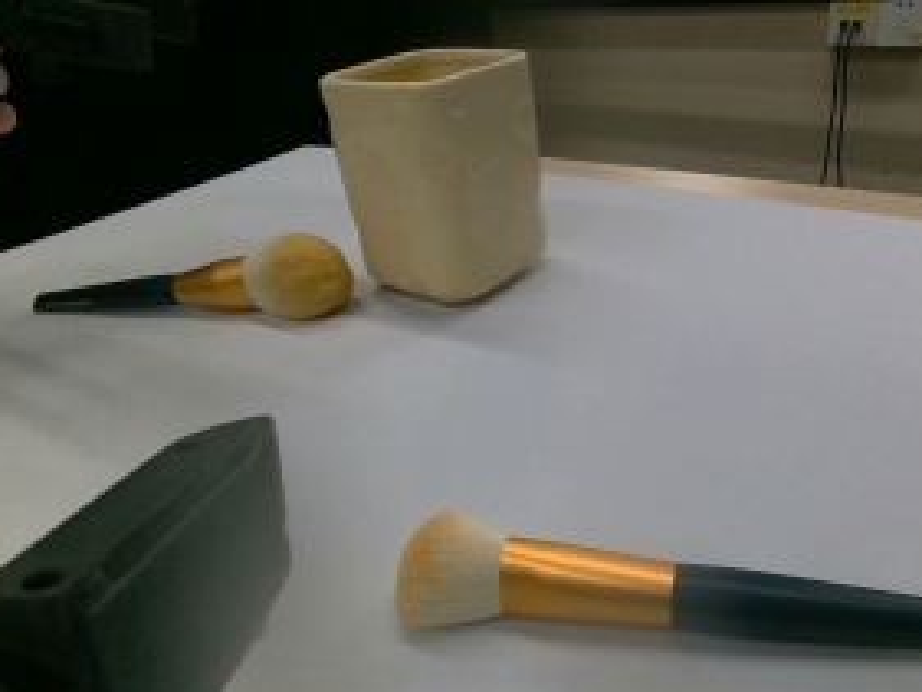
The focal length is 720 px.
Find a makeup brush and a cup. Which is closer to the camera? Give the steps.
Makeup brush: pixel (480, 575), depth ≈ 18.9 cm
Cup: pixel (431, 106), depth ≈ 30.4 cm
Comparison: 18.9 < 30.4
Answer: makeup brush
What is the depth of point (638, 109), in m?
1.59
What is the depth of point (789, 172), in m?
1.50
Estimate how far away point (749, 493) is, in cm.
23.1
